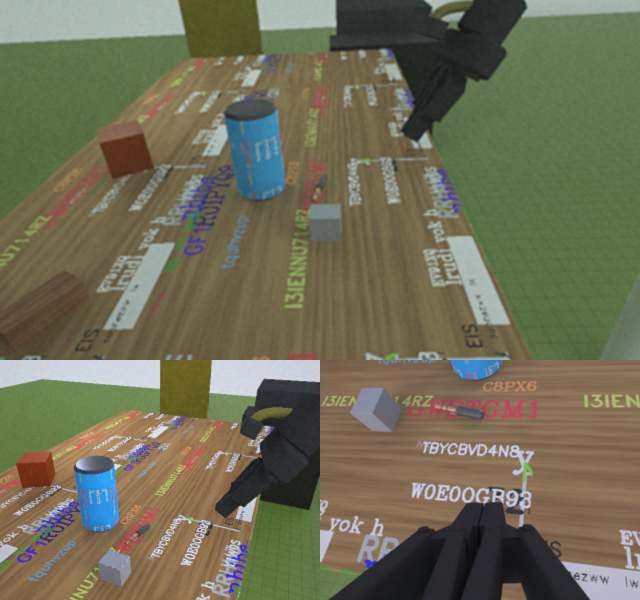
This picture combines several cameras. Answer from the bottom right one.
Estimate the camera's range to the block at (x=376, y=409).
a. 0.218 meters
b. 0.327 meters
a

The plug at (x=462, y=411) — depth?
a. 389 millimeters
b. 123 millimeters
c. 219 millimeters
c

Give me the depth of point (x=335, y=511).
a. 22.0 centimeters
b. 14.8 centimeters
a

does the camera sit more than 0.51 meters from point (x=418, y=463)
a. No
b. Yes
a

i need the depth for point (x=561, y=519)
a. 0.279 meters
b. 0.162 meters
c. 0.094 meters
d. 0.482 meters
b

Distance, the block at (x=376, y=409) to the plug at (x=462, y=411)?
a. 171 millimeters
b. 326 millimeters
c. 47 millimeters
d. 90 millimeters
d

